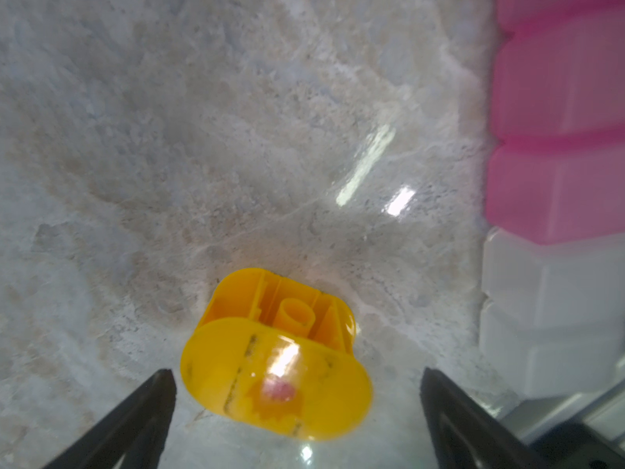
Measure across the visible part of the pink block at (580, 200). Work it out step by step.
Real size ≈ 2.7 cm
Opposite edges: (574, 138), (585, 238)
Size in the image = √((585 - 574)² + (238 - 138)²) = 101 px
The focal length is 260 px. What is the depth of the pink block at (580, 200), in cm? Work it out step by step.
Distance = focal length · real size / size in the image = 260 · 2.7 / 101 = 7.0 cm
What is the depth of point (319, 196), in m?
0.095
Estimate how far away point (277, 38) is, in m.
0.080
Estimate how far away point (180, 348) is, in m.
0.120
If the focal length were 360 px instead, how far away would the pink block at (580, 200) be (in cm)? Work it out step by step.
Distance = focal length · real size / size in the image = 360 · 2.7 / 101 = 9.6 cm
